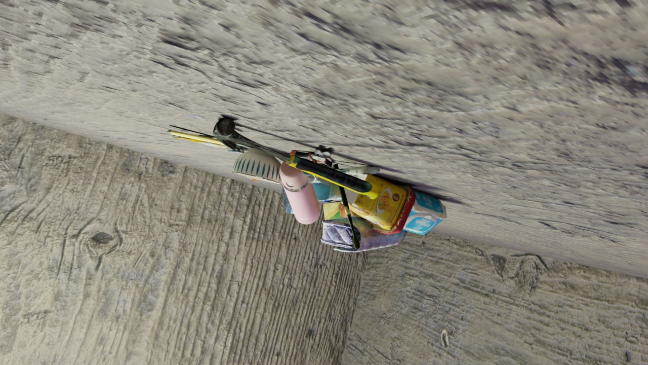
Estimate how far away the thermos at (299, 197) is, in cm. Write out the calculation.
Opposite edges: (285, 162), (310, 224)
Actual size across the line of sight ≈ 15.4 cm
Size in pixels = √((310 - 285)² + (224 - 162)²) = 67 px
Focal length ≈ 460 px
Depth = focal length · actual size / size in pixels = 460 · 15.4 / 67 = 105.7 cm
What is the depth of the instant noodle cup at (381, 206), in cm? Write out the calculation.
Opposite edges: (352, 191), (402, 210)
Actual size across the line of sight ≈ 11.7 cm
Size in pixels = √((402 - 352)² + (210 - 191)²) = 53 px
Depth = focal length · actual size / size in pixels = 460 · 11.7 / 53 = 101.5 cm
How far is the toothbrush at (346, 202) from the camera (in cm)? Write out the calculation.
Opposite edges: (337, 164), (355, 250)
Actual size across the line of sight ≈ 18.4 cm
Size in pixels = √((355 - 337)² + (250 - 164)²) = 88 px
Depth = focal length · actual size / size in pixels = 460 · 18.4 / 88 = 96.2 cm
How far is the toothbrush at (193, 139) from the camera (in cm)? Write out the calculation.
Opposite edges: (168, 132), (224, 144)
Actual size across the line of sight ≈ 13.8 cm
Size in pixels = √((224 - 168)² + (144 - 132)²) = 57 px
Depth = focal length · actual size / size in pixels = 460 · 13.8 / 57 = 111.4 cm
